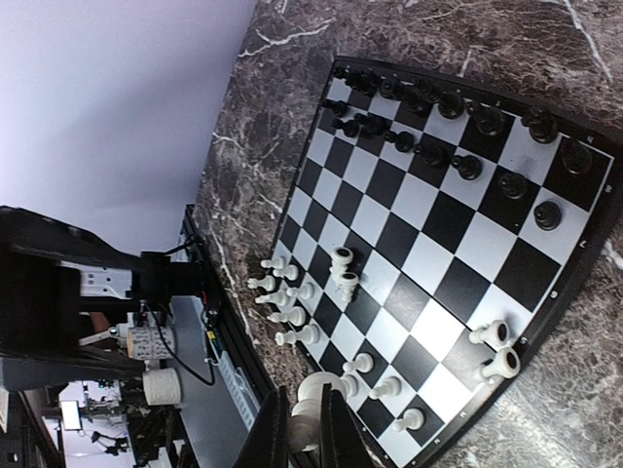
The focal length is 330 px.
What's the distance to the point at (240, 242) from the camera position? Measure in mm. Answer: around 489 millimeters
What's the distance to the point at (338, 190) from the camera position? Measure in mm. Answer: around 292 millimeters
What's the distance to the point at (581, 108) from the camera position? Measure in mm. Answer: around 139 millimeters
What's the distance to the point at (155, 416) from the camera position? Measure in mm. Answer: around 2894 millimeters
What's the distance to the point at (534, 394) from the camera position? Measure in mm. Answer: around 154 millimeters
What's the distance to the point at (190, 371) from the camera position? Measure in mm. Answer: around 667 millimeters
